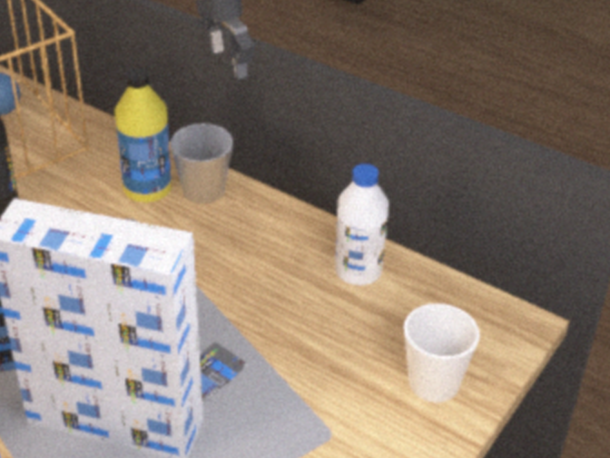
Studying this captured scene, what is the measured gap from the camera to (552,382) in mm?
1590

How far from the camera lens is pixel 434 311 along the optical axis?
1.264m

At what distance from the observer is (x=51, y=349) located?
1.125 metres

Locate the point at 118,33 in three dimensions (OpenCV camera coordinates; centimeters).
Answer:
(-29.4, -30.9, 169.8)

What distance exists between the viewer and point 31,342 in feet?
3.693

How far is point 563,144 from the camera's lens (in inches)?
111.43

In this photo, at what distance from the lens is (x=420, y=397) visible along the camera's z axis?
4.177 ft

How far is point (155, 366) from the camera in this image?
109.8 centimetres

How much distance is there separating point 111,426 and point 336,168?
56.7cm

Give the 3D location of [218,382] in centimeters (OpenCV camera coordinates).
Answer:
(-10.1, 17.9, 127.8)

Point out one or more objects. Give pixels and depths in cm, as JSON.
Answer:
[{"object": "cup", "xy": [202, 175], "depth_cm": 146.9}, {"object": "ball", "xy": [2, 93], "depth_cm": 161.4}]

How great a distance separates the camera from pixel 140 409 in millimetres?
1153
